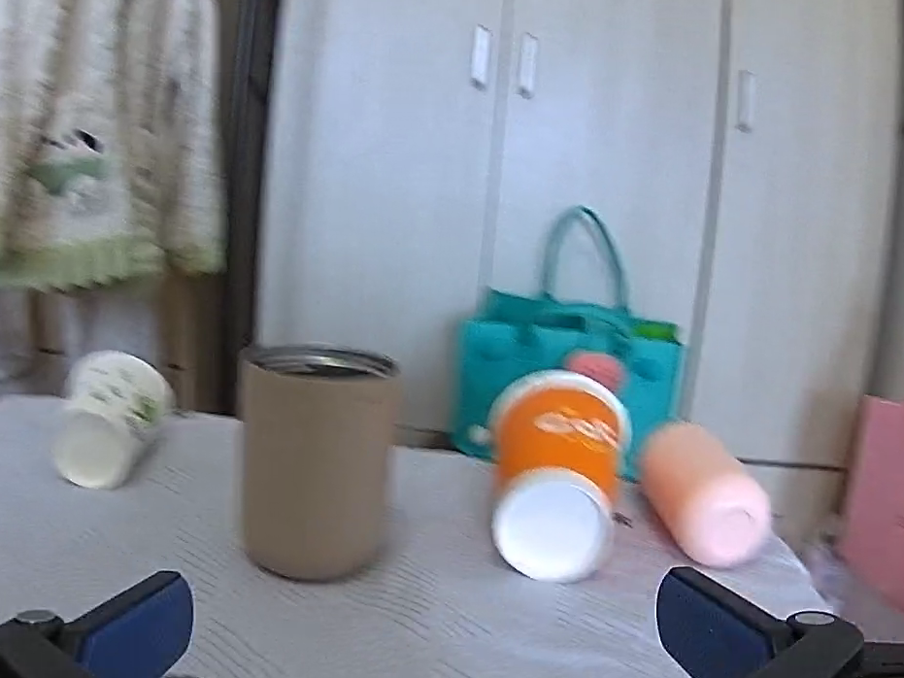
Operator: From the camera, how far is the teal bag near (513, 338)?
Robot: 91.9 cm
Operator: Would you mind estimating how wide the orange cup near (561, 430) is?
Robot: 6.6 cm
Operator: Please tell me the depth of the orange cup near (561, 430) as seen from the camera.
Robot: 40.1 cm
